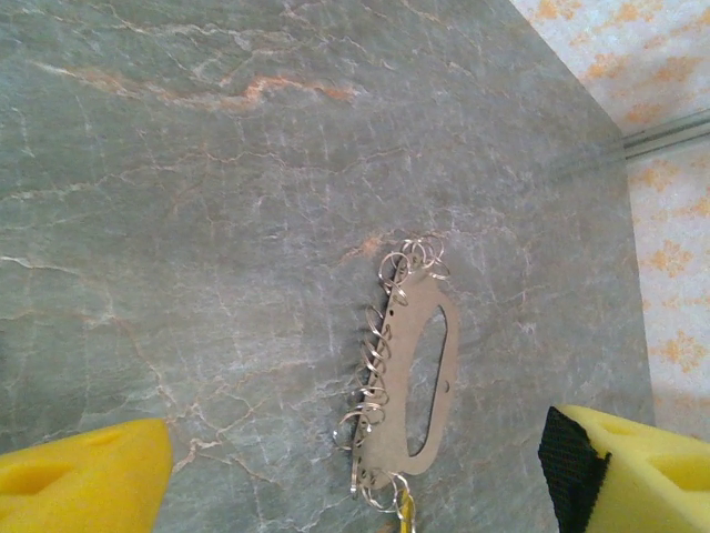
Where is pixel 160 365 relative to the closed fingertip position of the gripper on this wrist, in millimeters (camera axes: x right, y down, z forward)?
(-81, 7, 90)

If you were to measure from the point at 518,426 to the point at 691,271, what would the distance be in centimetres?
48.3

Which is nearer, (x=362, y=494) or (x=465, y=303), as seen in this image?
(x=362, y=494)

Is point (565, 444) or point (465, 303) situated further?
point (465, 303)

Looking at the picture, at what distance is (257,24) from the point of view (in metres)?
0.246

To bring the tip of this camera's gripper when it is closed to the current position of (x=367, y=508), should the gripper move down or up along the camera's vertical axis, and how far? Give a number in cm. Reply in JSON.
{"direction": "down", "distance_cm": 10.1}

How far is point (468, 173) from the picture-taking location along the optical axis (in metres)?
0.371

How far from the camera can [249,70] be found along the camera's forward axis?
238 mm

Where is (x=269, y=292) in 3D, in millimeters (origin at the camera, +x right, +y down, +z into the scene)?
(-41, 13, 225)

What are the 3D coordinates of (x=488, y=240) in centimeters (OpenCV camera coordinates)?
(12.0, -2.3, 37.6)

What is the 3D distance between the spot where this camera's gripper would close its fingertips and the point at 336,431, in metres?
0.156

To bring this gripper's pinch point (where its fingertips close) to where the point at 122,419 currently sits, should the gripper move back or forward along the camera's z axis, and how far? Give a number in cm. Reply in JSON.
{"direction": "forward", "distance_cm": 7.8}

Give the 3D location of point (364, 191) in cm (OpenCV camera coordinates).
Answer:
(1.0, -4.9, 28.3)

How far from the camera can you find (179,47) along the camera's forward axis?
0.212 meters

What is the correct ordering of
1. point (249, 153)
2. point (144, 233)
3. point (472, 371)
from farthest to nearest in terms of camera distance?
point (472, 371)
point (249, 153)
point (144, 233)

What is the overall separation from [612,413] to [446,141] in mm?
382

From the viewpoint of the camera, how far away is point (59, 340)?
161 millimetres

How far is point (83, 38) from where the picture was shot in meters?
0.184

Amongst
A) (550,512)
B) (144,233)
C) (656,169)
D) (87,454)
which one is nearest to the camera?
(87,454)

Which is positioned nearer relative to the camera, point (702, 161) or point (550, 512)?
point (550, 512)

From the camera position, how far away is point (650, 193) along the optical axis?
2.333ft

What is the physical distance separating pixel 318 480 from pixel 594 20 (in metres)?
0.585

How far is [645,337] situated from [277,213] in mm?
622

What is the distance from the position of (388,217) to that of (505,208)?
0.536 feet

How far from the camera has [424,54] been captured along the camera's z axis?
1.165ft

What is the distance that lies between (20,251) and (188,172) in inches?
2.98

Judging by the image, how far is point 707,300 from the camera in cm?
62.3
